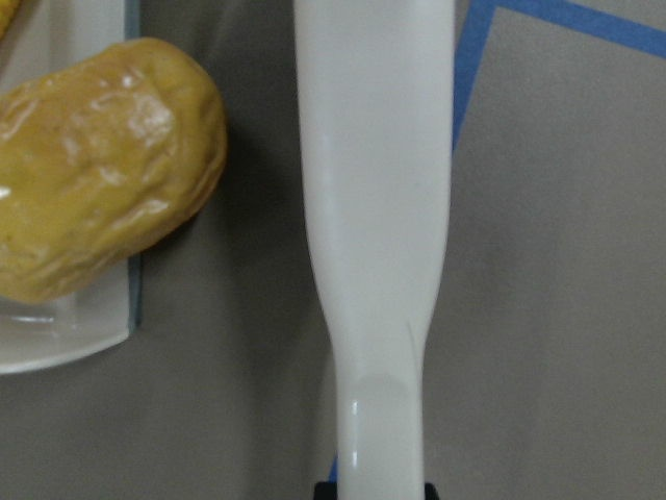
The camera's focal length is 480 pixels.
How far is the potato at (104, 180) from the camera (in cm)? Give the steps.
True size ≈ 5.4 cm
Edge pixels: (57, 72), (135, 252)
Size in the image = √((135 − 57)² + (252 − 72)²) = 196 px
Distance = focal length × true size / size in the image = 480 × 5.4 / 196 = 13.2 cm
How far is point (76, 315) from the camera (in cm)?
17.9
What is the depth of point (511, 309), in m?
0.18
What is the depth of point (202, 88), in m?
0.14
